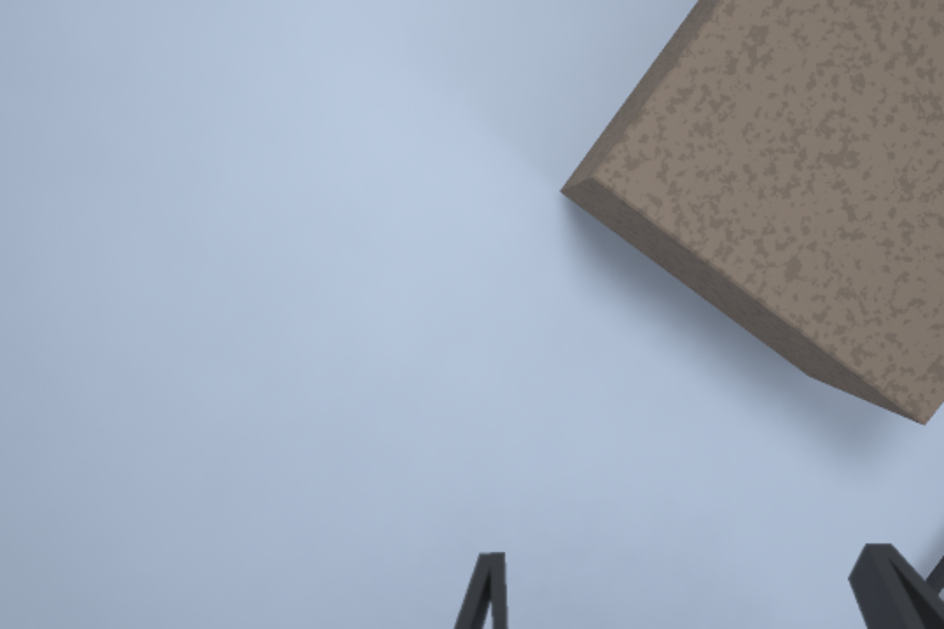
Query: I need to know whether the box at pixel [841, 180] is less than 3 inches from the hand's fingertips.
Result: no
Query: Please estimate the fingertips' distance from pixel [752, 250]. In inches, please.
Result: 4.4
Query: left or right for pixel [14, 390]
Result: left
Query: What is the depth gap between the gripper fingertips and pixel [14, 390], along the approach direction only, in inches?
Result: 5.2
